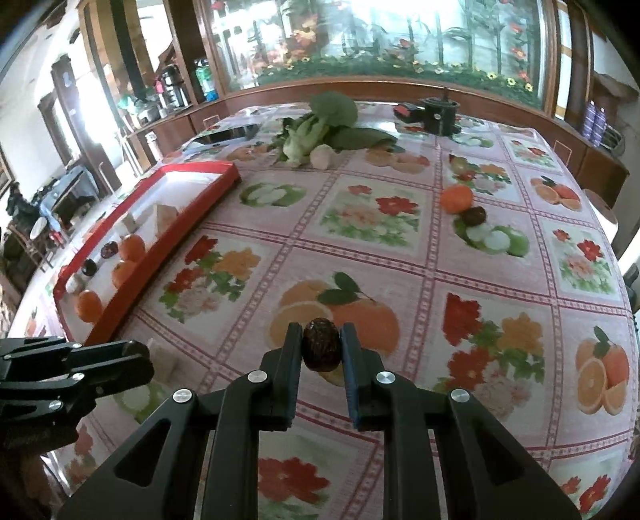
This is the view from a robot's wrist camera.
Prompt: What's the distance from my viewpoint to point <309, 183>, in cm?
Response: About 27.0 cm

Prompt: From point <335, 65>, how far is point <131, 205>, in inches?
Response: About 44.5 in

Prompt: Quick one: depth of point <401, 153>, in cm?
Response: About 29.7 cm

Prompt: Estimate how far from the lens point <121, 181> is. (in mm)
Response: About 2566 mm

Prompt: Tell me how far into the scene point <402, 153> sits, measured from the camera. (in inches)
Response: About 11.8 in

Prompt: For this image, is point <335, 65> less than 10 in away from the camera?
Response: No

